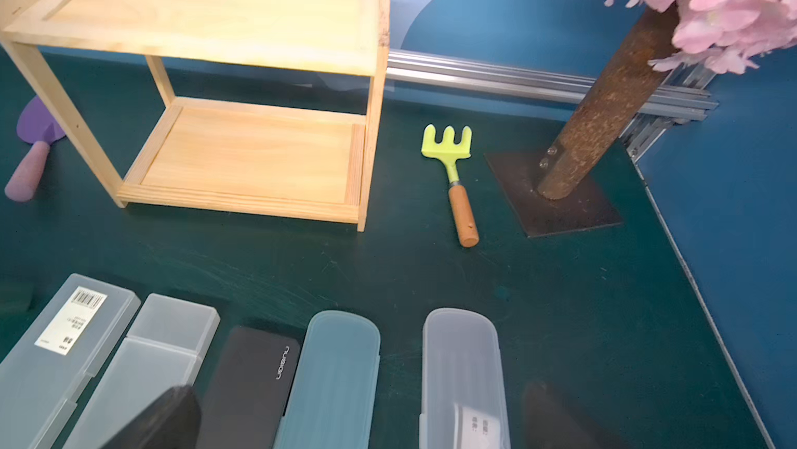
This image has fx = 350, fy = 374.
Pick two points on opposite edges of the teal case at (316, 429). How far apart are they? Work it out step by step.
Actual span ≈ 7.8 cm
Edge pixels: (282, 421), (368, 442)
Apparent span = √((368 - 282)² + (442 - 421)²) = 89 px
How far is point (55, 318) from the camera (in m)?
0.34
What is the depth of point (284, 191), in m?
0.46
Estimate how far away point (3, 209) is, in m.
0.43
